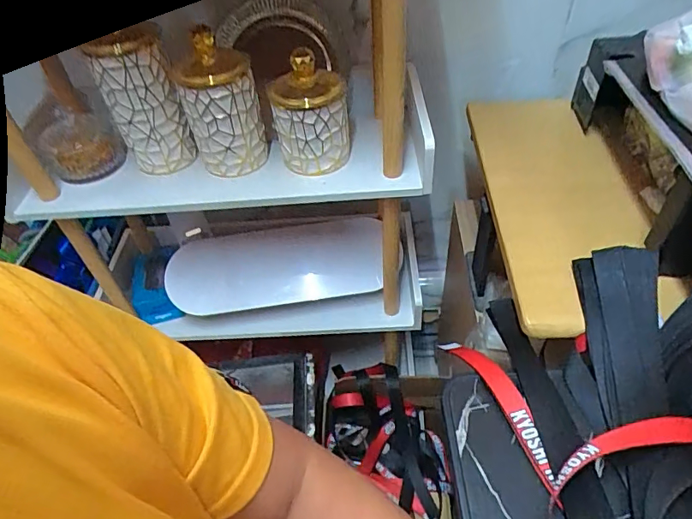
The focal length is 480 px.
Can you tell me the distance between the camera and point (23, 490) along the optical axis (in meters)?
0.193

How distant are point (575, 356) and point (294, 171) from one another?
46.5 cm

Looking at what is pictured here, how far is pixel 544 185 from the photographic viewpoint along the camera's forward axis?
0.647m

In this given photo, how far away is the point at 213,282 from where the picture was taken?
3.246 ft

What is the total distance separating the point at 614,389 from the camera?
0.449 m

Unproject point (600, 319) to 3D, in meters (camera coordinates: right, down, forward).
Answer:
(0.250, 0.059, 0.470)

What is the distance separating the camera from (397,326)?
86.9cm

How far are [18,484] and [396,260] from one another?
75.2cm

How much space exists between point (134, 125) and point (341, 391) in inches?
24.66

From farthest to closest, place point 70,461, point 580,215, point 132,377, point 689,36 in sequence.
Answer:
point 580,215
point 689,36
point 132,377
point 70,461

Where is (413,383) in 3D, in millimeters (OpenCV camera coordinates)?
(135, 249, 960)

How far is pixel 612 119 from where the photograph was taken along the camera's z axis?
2.198 feet

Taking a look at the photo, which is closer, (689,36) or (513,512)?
(513,512)

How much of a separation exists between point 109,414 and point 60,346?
0.129ft

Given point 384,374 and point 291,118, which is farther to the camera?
point 384,374

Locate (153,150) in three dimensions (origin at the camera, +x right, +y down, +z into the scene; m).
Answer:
(-0.293, -0.166, 0.727)

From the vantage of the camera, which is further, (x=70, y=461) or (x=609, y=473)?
(x=609, y=473)

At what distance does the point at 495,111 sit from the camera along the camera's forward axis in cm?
74.8

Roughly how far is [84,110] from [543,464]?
2.844 feet

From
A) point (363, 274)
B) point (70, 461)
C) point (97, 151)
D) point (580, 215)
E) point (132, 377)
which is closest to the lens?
point (70, 461)

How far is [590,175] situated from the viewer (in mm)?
632

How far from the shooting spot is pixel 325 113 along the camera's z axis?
2.107 feet

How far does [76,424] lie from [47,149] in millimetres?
653
